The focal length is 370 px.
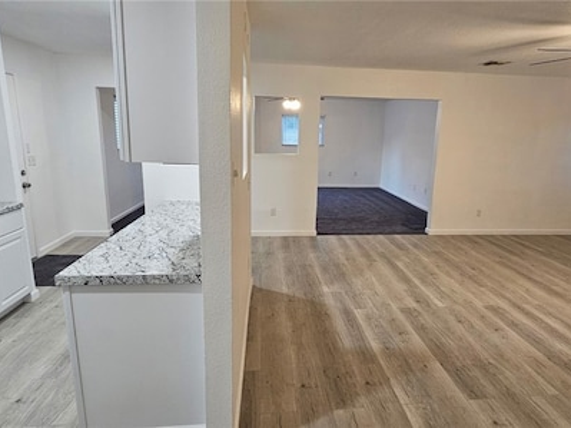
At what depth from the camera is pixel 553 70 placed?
458 cm

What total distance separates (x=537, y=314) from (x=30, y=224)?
5.15m

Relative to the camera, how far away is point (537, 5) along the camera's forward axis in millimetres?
2314

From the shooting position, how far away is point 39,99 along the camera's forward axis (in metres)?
4.46

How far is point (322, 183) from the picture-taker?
32.5 ft

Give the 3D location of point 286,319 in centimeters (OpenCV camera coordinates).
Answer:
(2, 83, 295)

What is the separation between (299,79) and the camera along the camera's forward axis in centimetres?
490

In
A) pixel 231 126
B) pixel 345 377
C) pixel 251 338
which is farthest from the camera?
pixel 251 338

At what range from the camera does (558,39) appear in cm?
309

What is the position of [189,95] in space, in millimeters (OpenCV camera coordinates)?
(-359, -450, 1441)

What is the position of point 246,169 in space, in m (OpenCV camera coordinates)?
(-0.25, -0.30, 2.56)

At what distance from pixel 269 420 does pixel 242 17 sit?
2144 mm

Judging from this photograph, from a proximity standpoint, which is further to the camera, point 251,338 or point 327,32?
point 327,32

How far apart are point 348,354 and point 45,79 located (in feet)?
14.9

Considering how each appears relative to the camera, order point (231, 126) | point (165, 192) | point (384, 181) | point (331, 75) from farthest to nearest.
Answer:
1. point (384, 181)
2. point (331, 75)
3. point (165, 192)
4. point (231, 126)

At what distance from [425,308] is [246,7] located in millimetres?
2675

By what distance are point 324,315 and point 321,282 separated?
683mm

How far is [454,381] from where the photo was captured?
2.22 meters

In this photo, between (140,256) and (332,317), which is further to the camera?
(332,317)

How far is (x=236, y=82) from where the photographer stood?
1653mm

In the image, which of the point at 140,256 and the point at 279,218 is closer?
the point at 140,256

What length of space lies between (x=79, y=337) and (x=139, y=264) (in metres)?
0.41

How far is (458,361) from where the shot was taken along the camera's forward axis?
241 centimetres
